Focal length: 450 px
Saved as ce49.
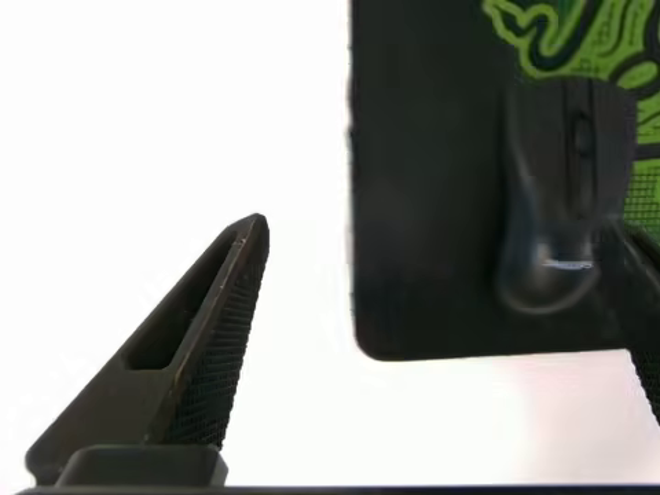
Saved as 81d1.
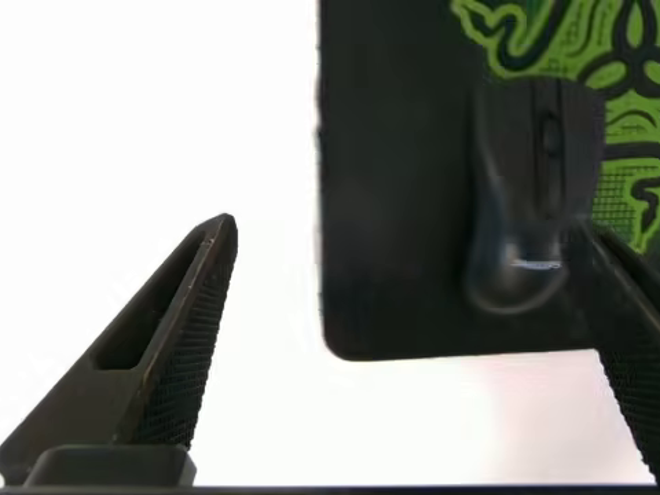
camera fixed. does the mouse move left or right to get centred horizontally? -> left
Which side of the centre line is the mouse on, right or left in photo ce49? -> right
